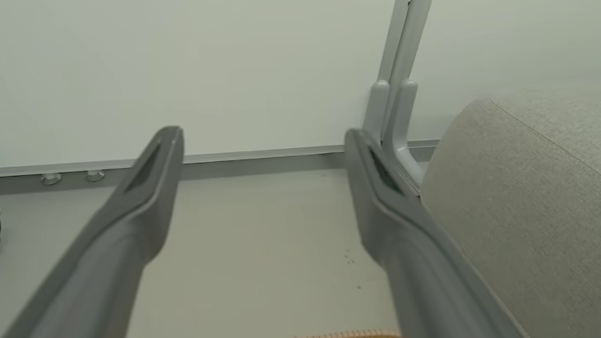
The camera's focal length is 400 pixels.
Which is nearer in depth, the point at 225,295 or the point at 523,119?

point at 523,119

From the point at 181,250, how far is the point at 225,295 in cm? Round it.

12

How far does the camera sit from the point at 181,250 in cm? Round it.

72

